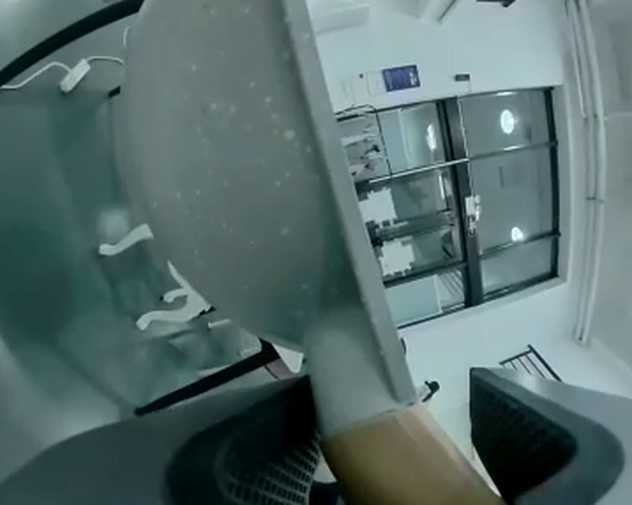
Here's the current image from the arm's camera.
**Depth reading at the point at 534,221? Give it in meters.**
3.14 meters

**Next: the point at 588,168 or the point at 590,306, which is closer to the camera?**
the point at 588,168

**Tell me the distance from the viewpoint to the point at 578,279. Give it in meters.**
2.99 meters

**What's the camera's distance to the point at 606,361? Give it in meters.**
2.60 meters

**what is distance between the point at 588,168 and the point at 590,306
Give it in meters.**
2.27 meters

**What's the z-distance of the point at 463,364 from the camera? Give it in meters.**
3.80 meters

